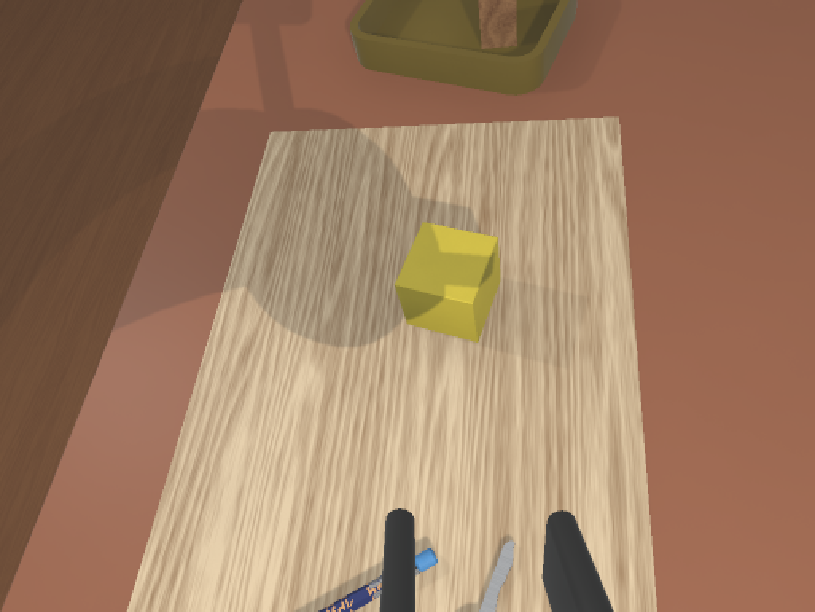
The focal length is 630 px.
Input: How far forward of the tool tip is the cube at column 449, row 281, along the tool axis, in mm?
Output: ~186 mm.
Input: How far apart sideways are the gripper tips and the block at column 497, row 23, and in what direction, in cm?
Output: Right 4.5 cm.
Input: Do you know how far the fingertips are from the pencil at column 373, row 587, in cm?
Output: ~16.0 cm.
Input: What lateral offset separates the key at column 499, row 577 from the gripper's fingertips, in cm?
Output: Right 2.4 cm.
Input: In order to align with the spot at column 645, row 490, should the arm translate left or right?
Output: Right.
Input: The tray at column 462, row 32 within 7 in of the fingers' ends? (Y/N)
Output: N.
